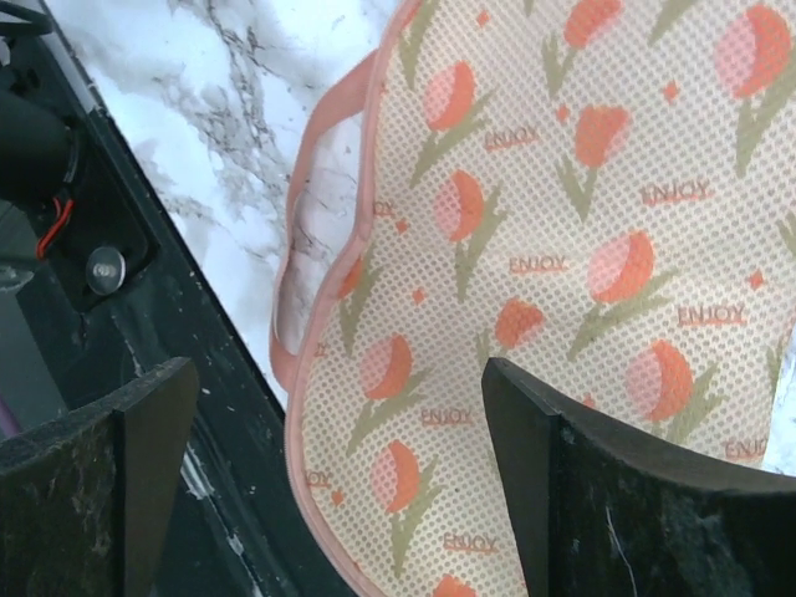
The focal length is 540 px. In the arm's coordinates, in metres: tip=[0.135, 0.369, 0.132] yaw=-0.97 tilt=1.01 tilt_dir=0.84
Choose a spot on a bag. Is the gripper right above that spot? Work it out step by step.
Bag: at (622, 148)
Spot straight below the gripper: (411, 361)
Offset right in the image ~ 0.083 m
Offset up in the image ~ 0.077 m
Image right, in the arm's axes = (cos(yaw), sin(yaw)) = (cos(-0.97), sin(-0.97)) = (0.565, -0.825)
Image up, in the arm's axes = (-sin(yaw), cos(yaw)) = (0.825, 0.565)
Move = offset right * image right + offset up * image up = 0.083 * (0.565, -0.825) + 0.077 * (0.825, 0.565) = (0.110, -0.025) m
Target = tip + move = (0.135, 0.369) + (0.110, -0.025) = (0.245, 0.344) m
Distance to move = sqrt(0.110**2 + (-0.025)**2) = 0.113 m
Lined up (within 0.02 m)? 0.113 >= 0.02, so no
